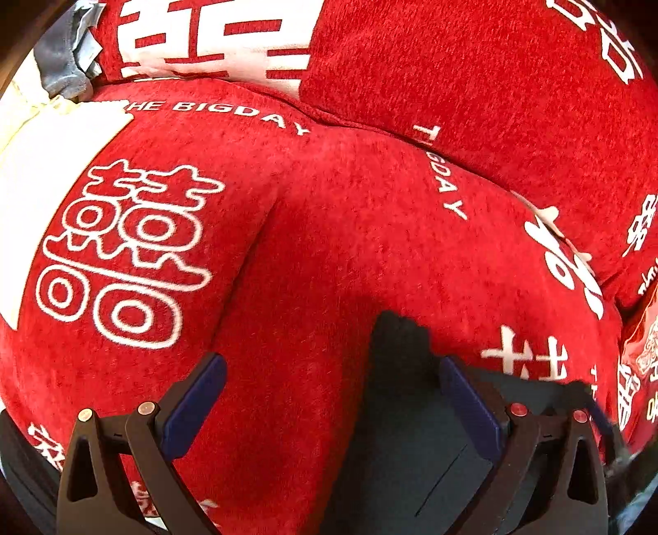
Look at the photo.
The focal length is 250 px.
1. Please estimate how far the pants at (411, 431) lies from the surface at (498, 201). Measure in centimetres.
34 cm.
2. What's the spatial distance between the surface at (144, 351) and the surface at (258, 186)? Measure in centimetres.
18 cm.
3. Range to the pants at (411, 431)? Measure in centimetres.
10 cm.
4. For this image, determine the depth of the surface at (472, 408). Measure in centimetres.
7 cm.
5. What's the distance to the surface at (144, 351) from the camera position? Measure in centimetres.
14 cm.
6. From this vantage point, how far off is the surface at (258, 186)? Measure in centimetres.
23 cm.
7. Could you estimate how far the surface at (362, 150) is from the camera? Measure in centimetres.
28 cm.
